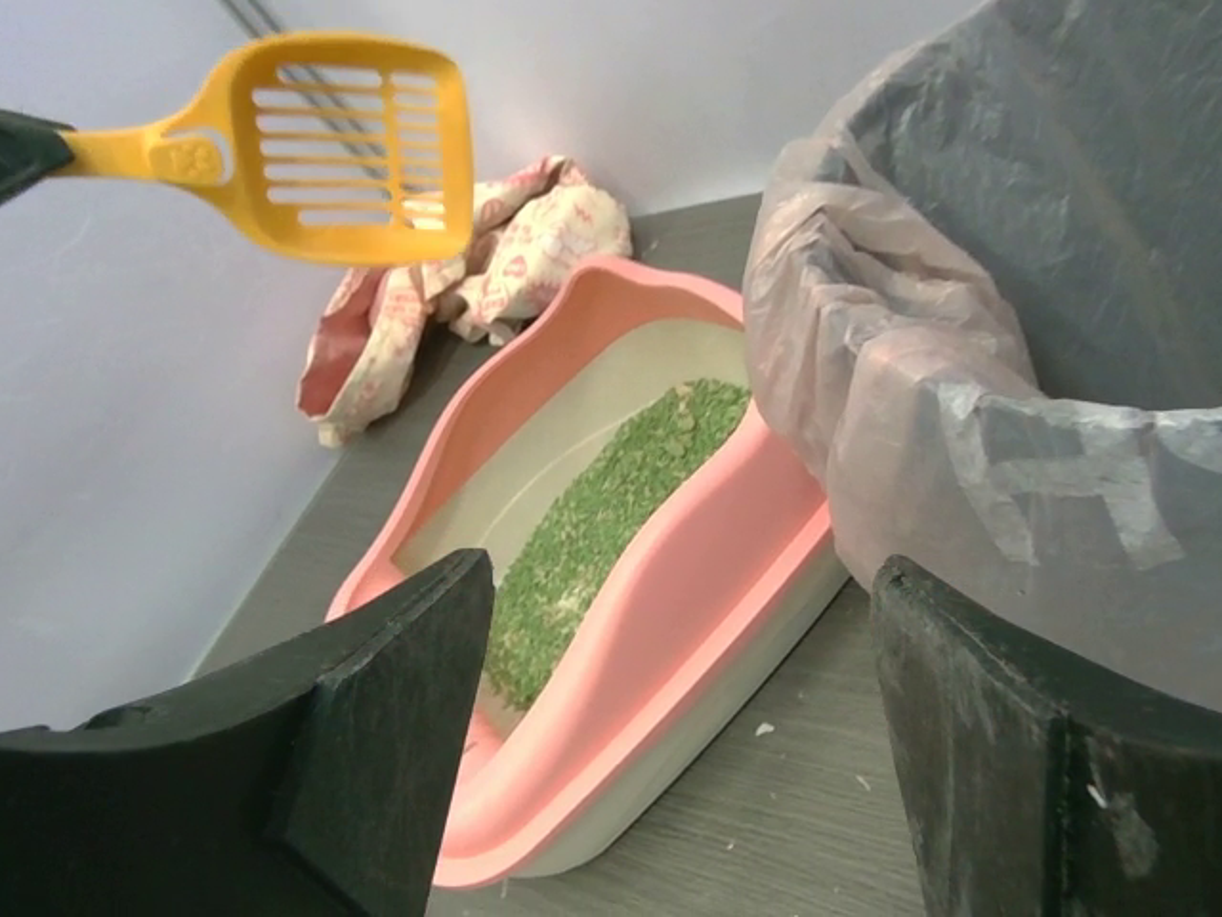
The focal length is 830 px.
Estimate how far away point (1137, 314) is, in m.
0.320
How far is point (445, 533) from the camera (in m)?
0.592
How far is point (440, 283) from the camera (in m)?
0.819
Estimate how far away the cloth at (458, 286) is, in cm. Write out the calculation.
Actual size ≈ 36.7 cm
Edge pixels: (298, 393), (601, 191)
Size in pixels = √((601 - 298)² + (393 - 191)²) = 364 px
Distance = focal length · actual size / size in pixels = 830 · 36.7 / 364 = 83.7 cm
